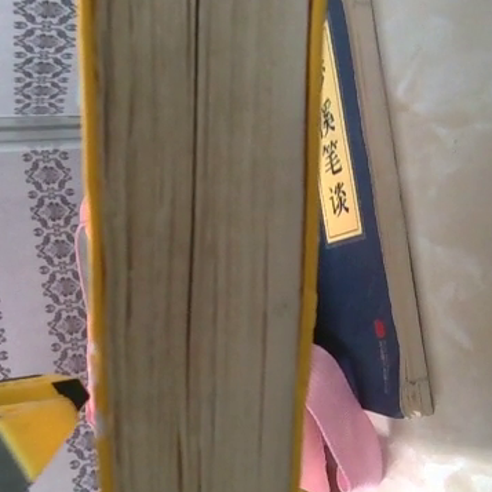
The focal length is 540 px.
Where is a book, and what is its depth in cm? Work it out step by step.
Location: (201, 59)
Edge pixels: (91, 300), (314, 300)
Size in the image = 314 − 91 = 223 px
Real size ≈ 2.1 cm
Distance = focal length × real size ÷ size in the image = 540 × 2.1 ÷ 223 = 5.1 cm
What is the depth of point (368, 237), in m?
0.226
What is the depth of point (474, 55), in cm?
17.7
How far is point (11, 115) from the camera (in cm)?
79.2
